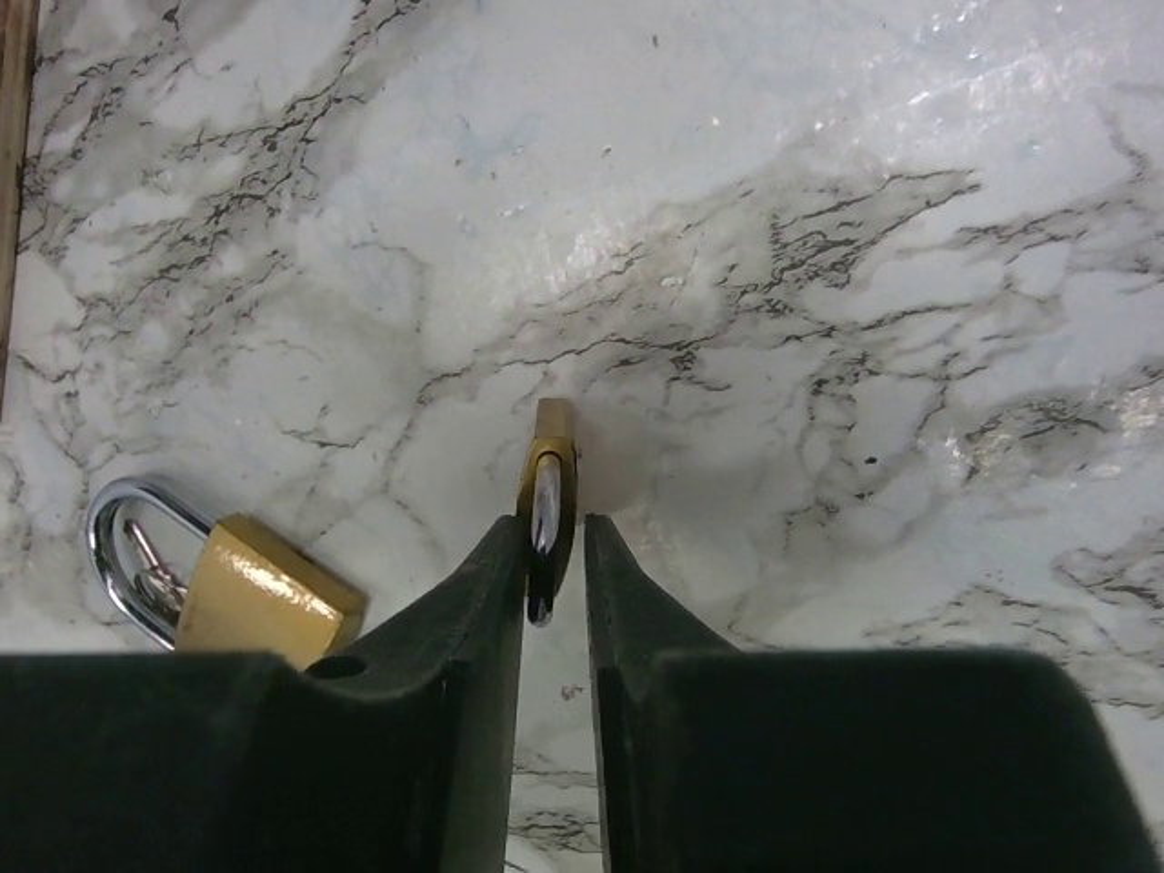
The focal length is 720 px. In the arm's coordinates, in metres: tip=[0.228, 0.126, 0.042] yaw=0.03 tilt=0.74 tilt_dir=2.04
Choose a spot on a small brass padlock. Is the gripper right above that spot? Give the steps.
Small brass padlock: pixel (257, 595)
Going straight down, the gripper lands at: (561, 531)
Gap right in the picture ≈ -0.101 m
Gap up in the picture ≈ -0.036 m
Picture right, in the arm's axes = (cos(yaw), sin(yaw)) = (cos(0.03), sin(0.03)) = (1.000, 0.030)
Picture up, in the arm's axes = (-sin(yaw), cos(yaw)) = (-0.030, 1.000)
Move = gap right × picture right + gap up × picture up = -0.101 × (1.000, 0.030) + (-0.036) × (-0.030, 1.000) = (-0.100, -0.039) m
Target = tip + move = (0.228, 0.126) + (-0.100, -0.039) = (0.128, 0.087) m
Length of the move = √((-0.100)² + (-0.039)²) = 0.107 m
Lined up (within 0.02 m)? 0.107 ≥ 0.02, so no
